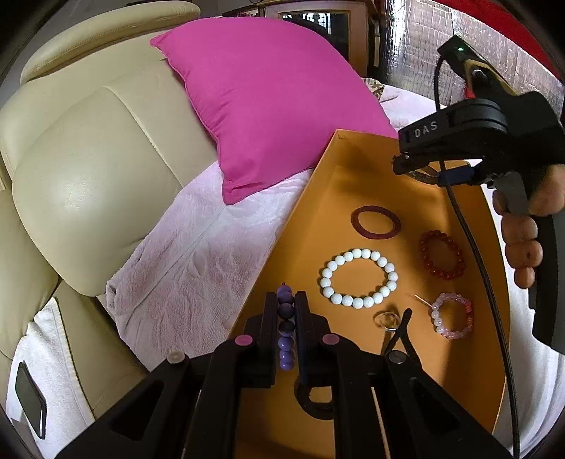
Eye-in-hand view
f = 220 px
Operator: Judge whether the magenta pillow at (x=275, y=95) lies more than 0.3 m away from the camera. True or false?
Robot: false
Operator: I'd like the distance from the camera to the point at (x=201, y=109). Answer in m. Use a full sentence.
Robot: Seen from the camera, the point at (x=201, y=109) lies at a depth of 0.240 m.
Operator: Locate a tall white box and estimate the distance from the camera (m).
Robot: This image doesn't seem to have a tall white box in it.
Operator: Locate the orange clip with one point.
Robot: I don't see an orange clip.
